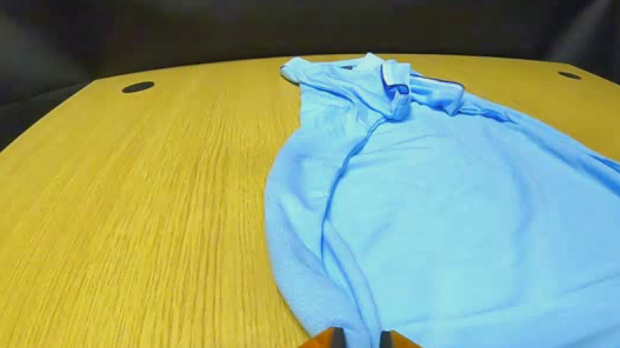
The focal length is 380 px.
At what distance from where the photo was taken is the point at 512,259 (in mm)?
192

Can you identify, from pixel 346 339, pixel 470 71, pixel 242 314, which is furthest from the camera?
pixel 470 71

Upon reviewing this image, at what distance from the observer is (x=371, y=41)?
69.6cm

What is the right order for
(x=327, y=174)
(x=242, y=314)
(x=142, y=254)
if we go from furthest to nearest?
(x=327, y=174) > (x=142, y=254) > (x=242, y=314)

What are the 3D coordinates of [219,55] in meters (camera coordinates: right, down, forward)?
(-0.177, -0.253, 0.670)

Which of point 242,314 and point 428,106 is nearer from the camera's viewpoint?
point 242,314

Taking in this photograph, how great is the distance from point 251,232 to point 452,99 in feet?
0.910

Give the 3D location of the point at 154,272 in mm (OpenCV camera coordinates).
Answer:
(-94, 64, 203)

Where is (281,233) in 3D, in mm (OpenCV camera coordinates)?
(-17, 39, 217)

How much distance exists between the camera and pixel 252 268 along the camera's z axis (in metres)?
0.208

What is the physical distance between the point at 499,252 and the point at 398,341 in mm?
105

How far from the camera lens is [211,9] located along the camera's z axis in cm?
61.3

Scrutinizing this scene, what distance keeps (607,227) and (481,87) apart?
13.89 inches

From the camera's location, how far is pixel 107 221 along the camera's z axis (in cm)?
24.7

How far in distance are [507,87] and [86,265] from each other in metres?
0.580

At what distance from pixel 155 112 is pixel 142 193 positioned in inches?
8.01

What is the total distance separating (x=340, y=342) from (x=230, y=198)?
0.536ft

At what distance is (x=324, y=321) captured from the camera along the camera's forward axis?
159 mm

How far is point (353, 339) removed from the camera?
14.5 centimetres

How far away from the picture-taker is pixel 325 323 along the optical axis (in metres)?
0.158

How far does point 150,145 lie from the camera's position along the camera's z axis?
35.7 centimetres

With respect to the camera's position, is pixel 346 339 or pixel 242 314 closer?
pixel 346 339

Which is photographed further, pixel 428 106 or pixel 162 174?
pixel 428 106
